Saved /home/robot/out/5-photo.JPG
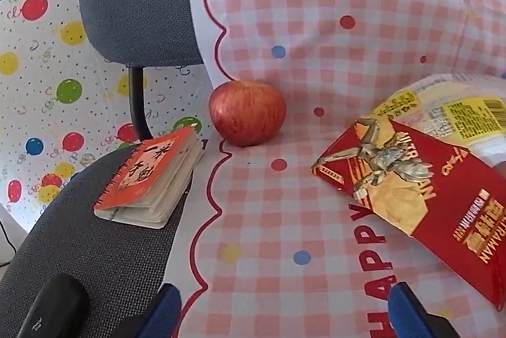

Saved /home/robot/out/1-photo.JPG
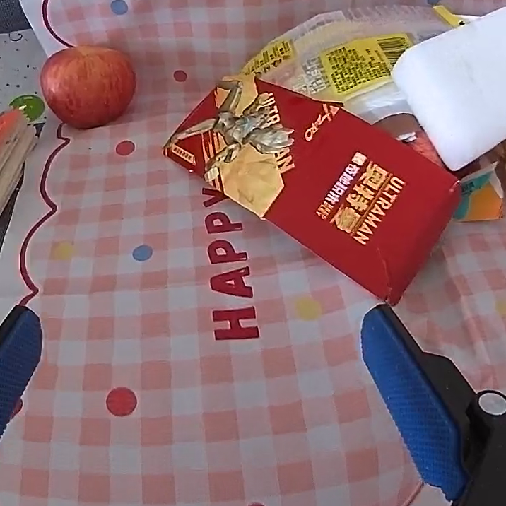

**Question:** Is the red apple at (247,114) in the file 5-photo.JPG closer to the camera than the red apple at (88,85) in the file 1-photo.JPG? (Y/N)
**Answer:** Y

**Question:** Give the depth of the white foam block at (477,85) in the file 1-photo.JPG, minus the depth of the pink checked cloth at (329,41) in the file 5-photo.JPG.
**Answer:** -2.5 inches

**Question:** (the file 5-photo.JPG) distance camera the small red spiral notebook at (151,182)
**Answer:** 8.7 inches

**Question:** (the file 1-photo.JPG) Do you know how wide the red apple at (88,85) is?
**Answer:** 3.1 inches

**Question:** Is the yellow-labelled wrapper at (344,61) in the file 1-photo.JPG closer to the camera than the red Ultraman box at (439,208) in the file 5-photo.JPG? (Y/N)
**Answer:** N

